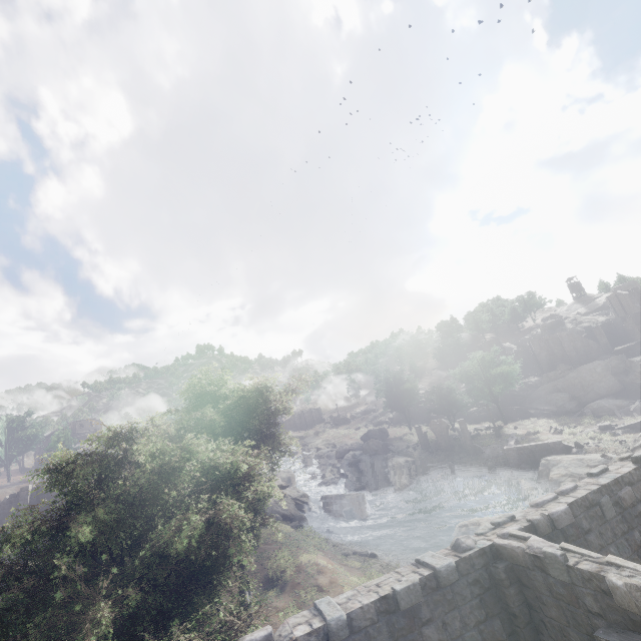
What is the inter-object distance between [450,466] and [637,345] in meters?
41.1

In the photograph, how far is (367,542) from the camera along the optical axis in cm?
2934

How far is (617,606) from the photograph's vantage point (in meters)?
5.17

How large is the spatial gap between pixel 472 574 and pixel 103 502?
914cm

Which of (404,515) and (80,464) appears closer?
(80,464)

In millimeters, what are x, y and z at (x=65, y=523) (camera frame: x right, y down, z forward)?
(-6244, 4969, 7852)

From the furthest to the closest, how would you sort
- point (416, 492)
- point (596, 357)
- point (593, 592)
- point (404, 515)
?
point (596, 357) > point (416, 492) > point (404, 515) > point (593, 592)

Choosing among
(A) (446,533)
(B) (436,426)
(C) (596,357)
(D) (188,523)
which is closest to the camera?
(D) (188,523)

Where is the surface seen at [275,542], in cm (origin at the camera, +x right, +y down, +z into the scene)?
(-308, 1533, 2214)

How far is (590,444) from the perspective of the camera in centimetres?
3525

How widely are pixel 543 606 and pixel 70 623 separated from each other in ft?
31.3

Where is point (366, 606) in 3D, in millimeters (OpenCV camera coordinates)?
(858, 5384, 6035)

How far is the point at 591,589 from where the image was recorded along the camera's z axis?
5.50 metres

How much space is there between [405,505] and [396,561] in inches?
693

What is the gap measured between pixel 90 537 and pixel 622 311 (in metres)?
94.7

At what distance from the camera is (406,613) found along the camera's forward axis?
6.20 metres

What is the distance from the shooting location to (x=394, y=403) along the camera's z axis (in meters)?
67.3

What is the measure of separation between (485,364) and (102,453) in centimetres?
5938

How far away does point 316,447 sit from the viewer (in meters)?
75.2

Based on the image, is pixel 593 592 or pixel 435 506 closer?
pixel 593 592

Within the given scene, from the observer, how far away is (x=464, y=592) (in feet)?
21.9

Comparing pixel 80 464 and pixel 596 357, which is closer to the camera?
pixel 80 464

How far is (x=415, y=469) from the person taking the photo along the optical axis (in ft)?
157
